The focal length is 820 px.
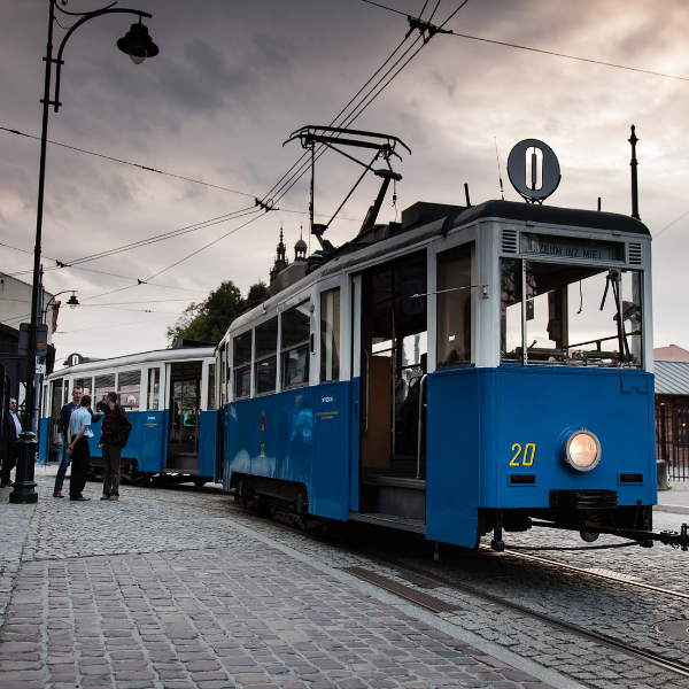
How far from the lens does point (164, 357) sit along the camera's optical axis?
17688 mm

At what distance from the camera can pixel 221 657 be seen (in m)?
4.30

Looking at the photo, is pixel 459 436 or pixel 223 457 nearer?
pixel 459 436

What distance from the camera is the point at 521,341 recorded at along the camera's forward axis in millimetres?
6316

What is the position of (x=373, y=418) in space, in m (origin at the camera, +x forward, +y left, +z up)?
(8.19, -0.29, -0.74)

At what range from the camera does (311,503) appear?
861 centimetres

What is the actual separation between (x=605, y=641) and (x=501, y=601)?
44.5 inches

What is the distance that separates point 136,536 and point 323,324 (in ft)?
9.85

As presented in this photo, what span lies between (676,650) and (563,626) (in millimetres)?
705

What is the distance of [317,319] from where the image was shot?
8758mm

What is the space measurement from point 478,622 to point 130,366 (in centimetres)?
1463

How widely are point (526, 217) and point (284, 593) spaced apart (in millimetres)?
3415

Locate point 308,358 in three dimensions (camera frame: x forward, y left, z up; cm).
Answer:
(892, 40, -16)

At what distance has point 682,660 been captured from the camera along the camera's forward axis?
14.8ft

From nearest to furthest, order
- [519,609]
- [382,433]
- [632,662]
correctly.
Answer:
[632,662]
[519,609]
[382,433]

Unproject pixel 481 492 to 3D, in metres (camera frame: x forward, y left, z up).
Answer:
(5.98, -1.01, -1.08)

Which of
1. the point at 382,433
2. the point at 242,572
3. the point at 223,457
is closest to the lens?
the point at 242,572

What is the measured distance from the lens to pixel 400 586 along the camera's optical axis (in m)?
6.34

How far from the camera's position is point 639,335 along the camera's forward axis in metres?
6.61

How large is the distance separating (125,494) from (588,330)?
1089cm

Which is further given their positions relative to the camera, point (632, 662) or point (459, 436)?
point (459, 436)

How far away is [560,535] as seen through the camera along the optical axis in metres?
9.89

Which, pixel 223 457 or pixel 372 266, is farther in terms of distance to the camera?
pixel 223 457
